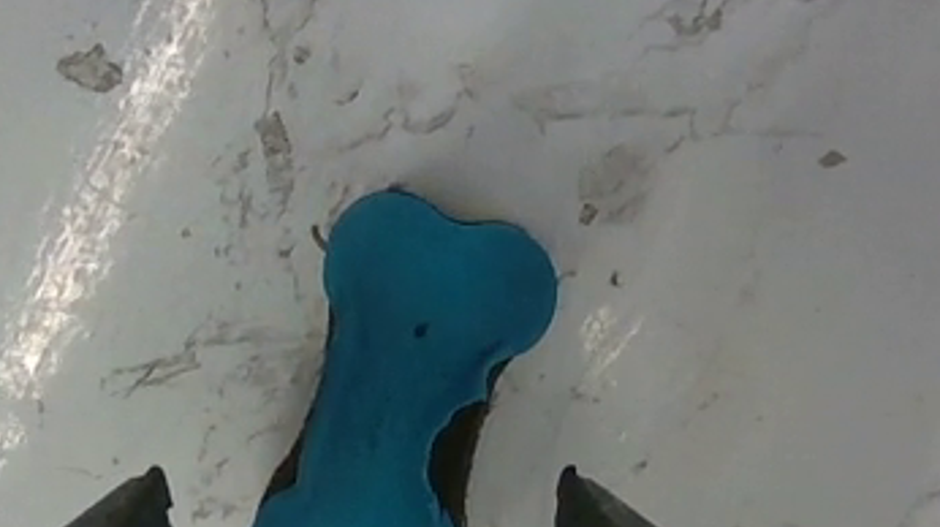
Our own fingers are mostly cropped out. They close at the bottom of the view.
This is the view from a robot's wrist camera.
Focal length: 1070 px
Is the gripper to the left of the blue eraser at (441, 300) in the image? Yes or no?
Yes.
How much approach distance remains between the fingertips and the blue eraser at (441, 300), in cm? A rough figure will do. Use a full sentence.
Only counting the approach direction, the blue eraser at (441, 300) is forward of the fingertip plane by 4 centimetres.
